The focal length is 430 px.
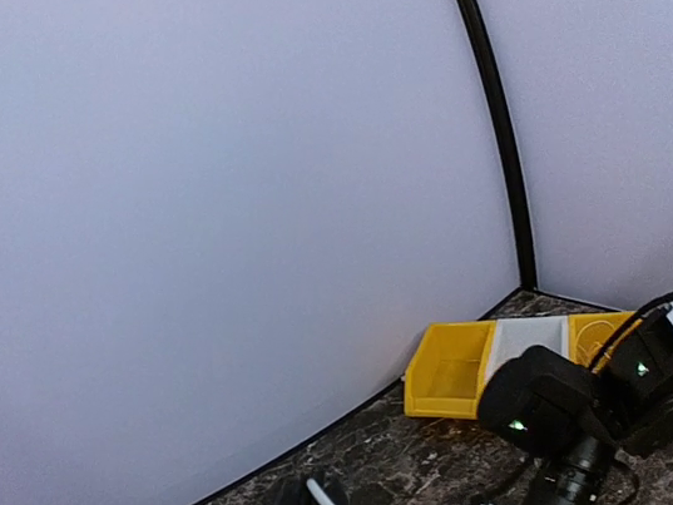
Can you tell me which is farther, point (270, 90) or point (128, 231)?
point (270, 90)

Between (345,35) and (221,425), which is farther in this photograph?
(345,35)

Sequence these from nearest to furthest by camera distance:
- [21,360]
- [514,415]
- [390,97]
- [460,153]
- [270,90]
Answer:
[514,415] < [21,360] < [270,90] < [390,97] < [460,153]

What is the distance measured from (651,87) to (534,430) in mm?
622

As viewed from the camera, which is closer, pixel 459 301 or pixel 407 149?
pixel 407 149

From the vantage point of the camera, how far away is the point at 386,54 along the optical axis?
2.224ft

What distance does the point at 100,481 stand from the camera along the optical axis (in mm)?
500

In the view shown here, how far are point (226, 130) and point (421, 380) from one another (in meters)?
0.472

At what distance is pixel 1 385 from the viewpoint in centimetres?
42.1

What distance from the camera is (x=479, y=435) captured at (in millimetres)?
555

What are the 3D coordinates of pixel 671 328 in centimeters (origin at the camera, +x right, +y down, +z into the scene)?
(24.0, 5.1, 24.0)

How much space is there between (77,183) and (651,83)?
86.4 cm

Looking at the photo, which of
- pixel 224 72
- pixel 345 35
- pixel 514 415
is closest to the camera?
pixel 514 415

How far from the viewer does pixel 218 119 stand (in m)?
0.545

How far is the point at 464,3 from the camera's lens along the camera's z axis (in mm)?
758

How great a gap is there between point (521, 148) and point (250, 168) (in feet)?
1.913

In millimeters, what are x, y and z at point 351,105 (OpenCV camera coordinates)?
(26, -230, 651)

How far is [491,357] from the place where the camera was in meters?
0.593

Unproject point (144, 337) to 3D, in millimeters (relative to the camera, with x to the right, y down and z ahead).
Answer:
(-254, 113, 524)

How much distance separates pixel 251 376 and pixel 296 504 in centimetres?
56.5

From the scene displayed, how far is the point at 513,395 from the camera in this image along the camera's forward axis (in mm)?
268

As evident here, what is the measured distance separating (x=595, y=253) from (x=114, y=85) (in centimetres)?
88.8

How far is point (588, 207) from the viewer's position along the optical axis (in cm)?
75.1
